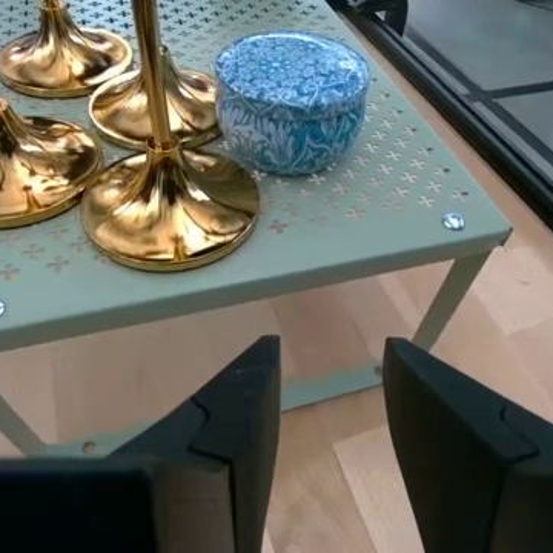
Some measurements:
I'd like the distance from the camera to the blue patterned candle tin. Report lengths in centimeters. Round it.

About 18 centimetres.

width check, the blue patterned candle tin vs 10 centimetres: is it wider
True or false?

false

